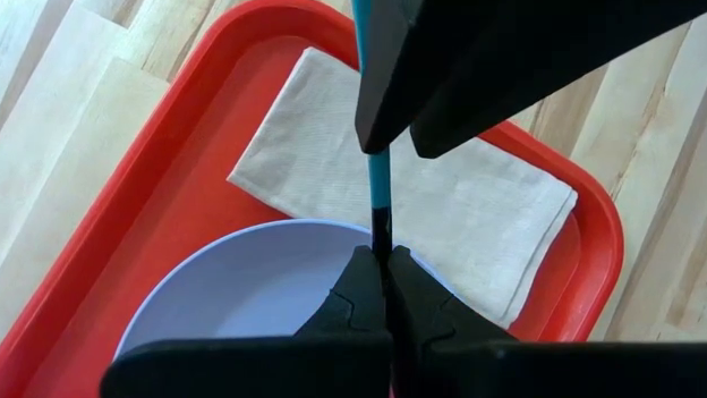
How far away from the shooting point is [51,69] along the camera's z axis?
266 mm

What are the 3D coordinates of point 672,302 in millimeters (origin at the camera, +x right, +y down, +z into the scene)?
(274, 89, 309)

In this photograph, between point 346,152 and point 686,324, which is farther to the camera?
point 686,324

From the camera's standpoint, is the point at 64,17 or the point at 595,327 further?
the point at 595,327

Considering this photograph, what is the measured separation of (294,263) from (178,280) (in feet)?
0.243

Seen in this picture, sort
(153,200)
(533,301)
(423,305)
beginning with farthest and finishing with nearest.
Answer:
(533,301) > (153,200) > (423,305)

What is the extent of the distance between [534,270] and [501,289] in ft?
0.096

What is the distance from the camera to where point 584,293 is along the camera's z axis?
0.291 metres

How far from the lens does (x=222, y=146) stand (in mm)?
276

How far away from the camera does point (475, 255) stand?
280 mm

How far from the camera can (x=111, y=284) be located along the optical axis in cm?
25.8

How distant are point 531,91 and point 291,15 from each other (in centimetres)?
23.7

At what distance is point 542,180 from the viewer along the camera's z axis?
0.920ft

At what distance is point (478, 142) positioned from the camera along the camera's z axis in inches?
11.20

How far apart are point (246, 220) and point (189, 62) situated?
0.116 m

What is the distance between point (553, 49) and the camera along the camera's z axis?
0.061 metres

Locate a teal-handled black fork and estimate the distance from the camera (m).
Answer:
(377,179), 0.092 m

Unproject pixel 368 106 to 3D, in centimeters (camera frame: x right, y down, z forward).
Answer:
(0.3, -1.9, 7.7)
